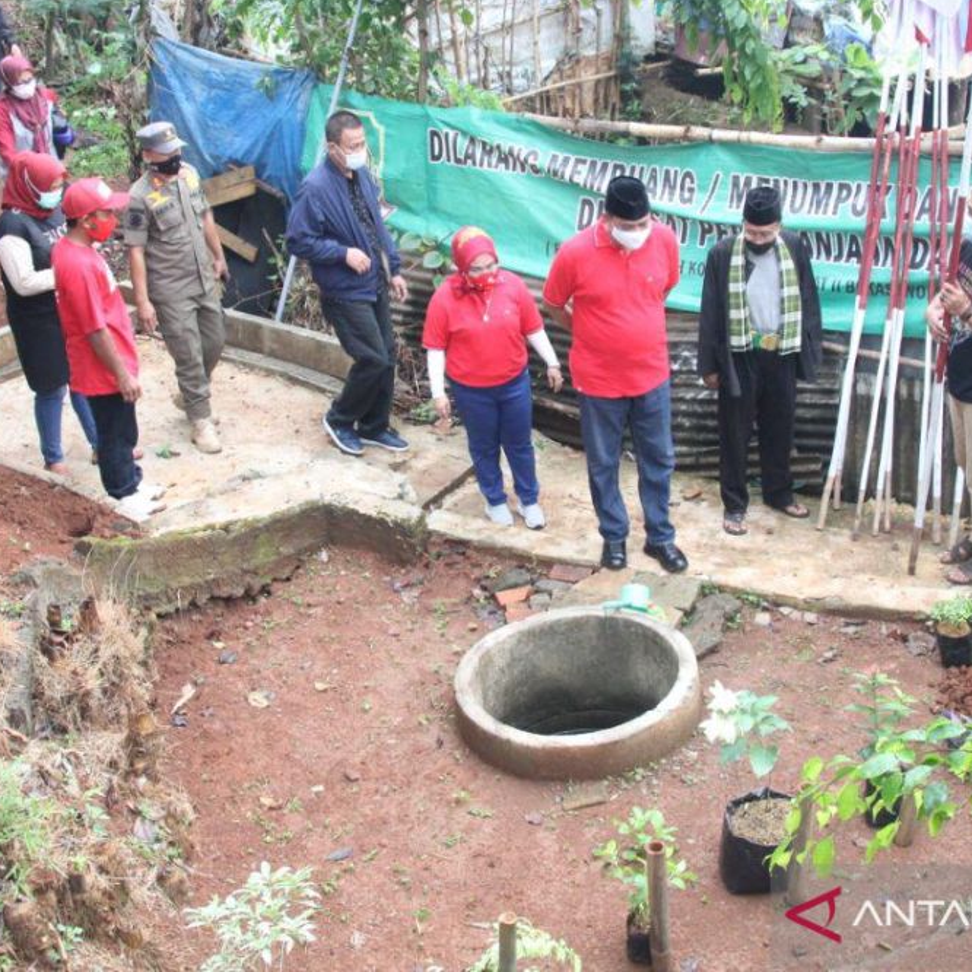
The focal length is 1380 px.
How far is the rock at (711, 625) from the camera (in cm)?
637.9
